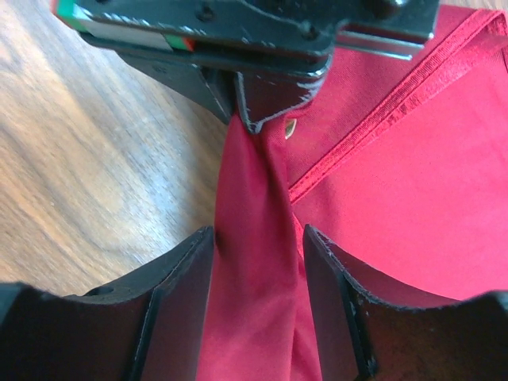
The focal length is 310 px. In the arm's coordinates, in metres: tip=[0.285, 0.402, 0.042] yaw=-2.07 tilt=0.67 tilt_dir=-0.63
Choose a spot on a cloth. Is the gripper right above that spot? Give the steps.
Cloth: at (392, 163)
Going straight down, the gripper lands at: (256, 229)
Offset right in the picture ≈ 0.078 m
Offset up in the picture ≈ 0.030 m
Picture right, in the arm's axes = (cos(yaw), sin(yaw)) = (cos(-2.07), sin(-2.07)) = (-0.479, -0.878)
Picture up, in the arm's axes = (-sin(yaw), cos(yaw)) = (0.878, -0.479)
Move = offset right × picture right + offset up × picture up = 0.078 × (-0.479, -0.878) + 0.030 × (0.878, -0.479) = (-0.011, -0.083) m
New position = tip + move = (0.285, 0.402) + (-0.011, -0.083) = (0.274, 0.319) m
Length of the move = √((-0.011)² + (-0.083)²) = 0.084 m
Lined up (within 0.02 m)? 0.084 ≥ 0.02, so no
